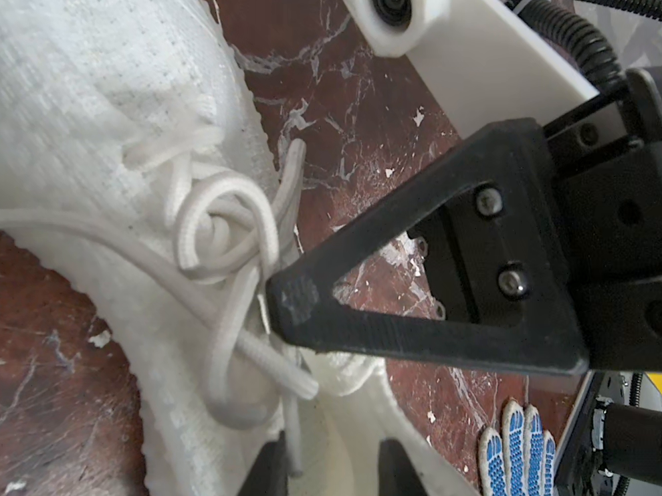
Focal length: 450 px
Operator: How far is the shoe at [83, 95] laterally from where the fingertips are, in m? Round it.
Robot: left 0.06m
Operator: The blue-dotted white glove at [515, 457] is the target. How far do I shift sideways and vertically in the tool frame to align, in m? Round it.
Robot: right 0.14m and down 0.22m
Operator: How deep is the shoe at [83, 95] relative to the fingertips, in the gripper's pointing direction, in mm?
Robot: approx. 50mm
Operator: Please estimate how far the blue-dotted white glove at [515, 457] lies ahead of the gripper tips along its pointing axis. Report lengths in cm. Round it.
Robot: approx. 16cm
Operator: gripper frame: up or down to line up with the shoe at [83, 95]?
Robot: up
